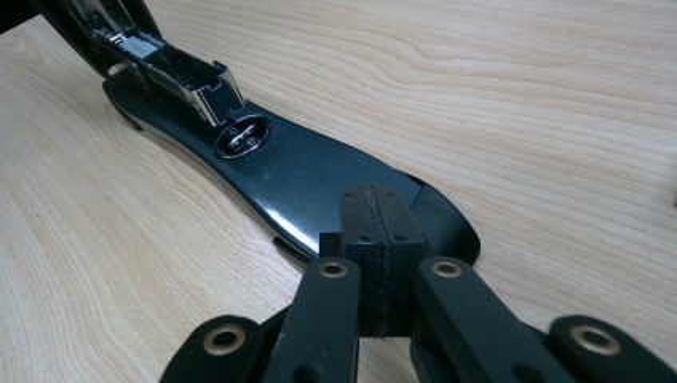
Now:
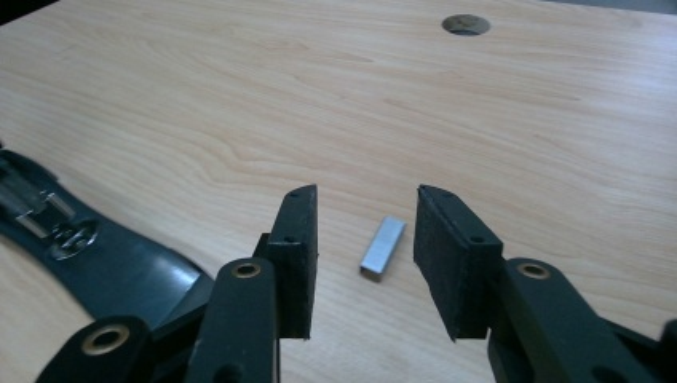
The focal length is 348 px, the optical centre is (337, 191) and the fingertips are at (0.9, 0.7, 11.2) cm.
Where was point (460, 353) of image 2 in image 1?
out of view
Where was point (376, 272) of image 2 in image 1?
out of view
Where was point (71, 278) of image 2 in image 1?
[240, 179]
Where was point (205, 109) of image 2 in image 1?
[369, 9]
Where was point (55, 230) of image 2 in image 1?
[223, 122]
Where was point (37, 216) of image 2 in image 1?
[210, 97]
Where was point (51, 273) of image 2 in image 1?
[216, 174]
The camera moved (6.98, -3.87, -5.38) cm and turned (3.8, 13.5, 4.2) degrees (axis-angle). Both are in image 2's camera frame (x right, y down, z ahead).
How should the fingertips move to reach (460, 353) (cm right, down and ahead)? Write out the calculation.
Same point in image 1: out of view, so can't triangulate
Depth by eye: about 15.9 cm
Right of the camera = (x - centre x) * depth / focal length = (460 - 337) * 15.9 / 348 = 5.6 cm
Down from the camera = (y - centre y) * depth / focal length = (353 - 191) * 15.9 / 348 = 7.4 cm
Offset = (right, down, depth) - fingertips = (5.6, 7.4, 15.9) - (0.9, 0.7, 11.2) = (4.7, 6.7, 4.7) cm
Would closing now pinch that exact spot? no
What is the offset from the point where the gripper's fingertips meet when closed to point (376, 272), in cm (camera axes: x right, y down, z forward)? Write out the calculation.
Same point in image 1: out of view, so can't triangulate
Depth by eye: about 17.9 cm
Right of the camera = (x - centre x) * depth / focal length = (376 - 337) * 17.9 / 348 = 2.0 cm
Down from the camera = (y - centre y) * depth / focal length = (272 - 191) * 17.9 / 348 = 4.2 cm
Offset = (right, down, depth) - fingertips = (2.0, 4.2, 17.9) - (0.9, 0.7, 11.2) = (1.1, 3.5, 6.7) cm
Would closing now pinch that exact spot? no
